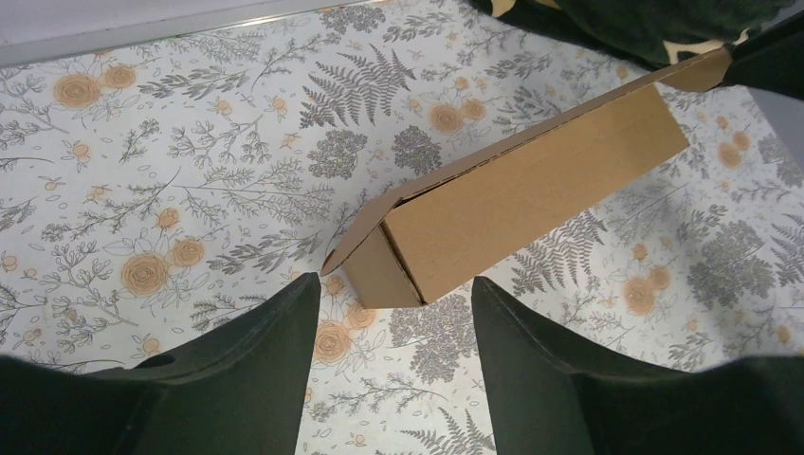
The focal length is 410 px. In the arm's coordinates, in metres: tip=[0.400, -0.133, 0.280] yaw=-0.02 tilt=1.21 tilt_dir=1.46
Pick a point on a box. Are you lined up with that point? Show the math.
Box: pixel (430, 232)
Spot straight below the gripper: (338, 336)
Gap right in the image ≈ 0.037 m
Gap up in the image ≈ 0.048 m
Image right, in the arm's axes = (cos(yaw), sin(yaw)) = (cos(-0.02), sin(-0.02)) = (1.000, -0.020)
Image up, in the arm's axes = (-sin(yaw), cos(yaw)) = (0.020, 1.000)
Move = gap right · image right + gap up · image up = 0.037 · (1.000, -0.020) + 0.048 · (0.020, 1.000) = (0.038, 0.047) m
Goal = tip + move = (0.400, -0.133) + (0.038, 0.047) = (0.438, -0.086) m
Length of the move = √(0.038² + 0.047²) = 0.060 m
Lined up (within 0.02 m)? 0.060 ≥ 0.02, so no
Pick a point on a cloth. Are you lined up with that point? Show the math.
Cloth: pixel (202, 147)
Spot straight below the gripper: (338, 336)
Gap right in the image ≈ -0.151 m
Gap up in the image ≈ 0.186 m
Image right, in the arm's axes = (cos(yaw), sin(yaw)) = (cos(-0.02), sin(-0.02)) = (1.000, -0.020)
Image up, in the arm's axes = (-sin(yaw), cos(yaw)) = (0.020, 1.000)
Move = gap right · image right + gap up · image up = -0.151 · (1.000, -0.020) + 0.186 · (0.020, 1.000) = (-0.147, 0.189) m
Goal = tip + move = (0.400, -0.133) + (-0.147, 0.189) = (0.253, 0.056) m
Length of the move = √((-0.147)² + 0.189²) = 0.239 m
Lined up (within 0.02 m)? 0.239 ≥ 0.02, so no
